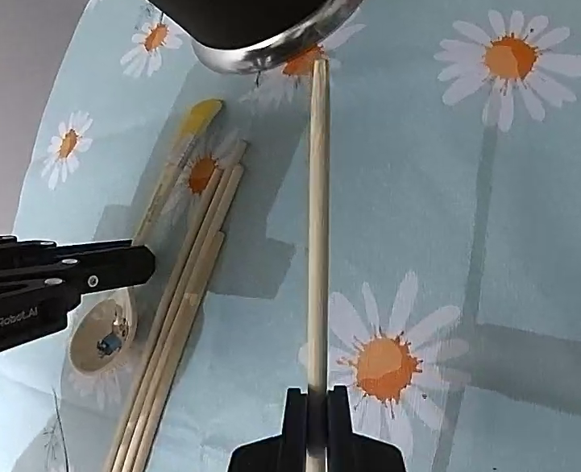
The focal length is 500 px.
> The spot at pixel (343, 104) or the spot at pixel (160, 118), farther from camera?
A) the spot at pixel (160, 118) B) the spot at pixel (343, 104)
A)
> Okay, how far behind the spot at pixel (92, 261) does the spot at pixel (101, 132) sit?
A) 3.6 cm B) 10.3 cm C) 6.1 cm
B)
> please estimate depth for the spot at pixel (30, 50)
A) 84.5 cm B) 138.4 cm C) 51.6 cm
B)
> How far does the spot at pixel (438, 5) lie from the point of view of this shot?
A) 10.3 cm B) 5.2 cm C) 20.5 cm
C)
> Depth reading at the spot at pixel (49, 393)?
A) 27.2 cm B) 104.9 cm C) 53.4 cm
A)
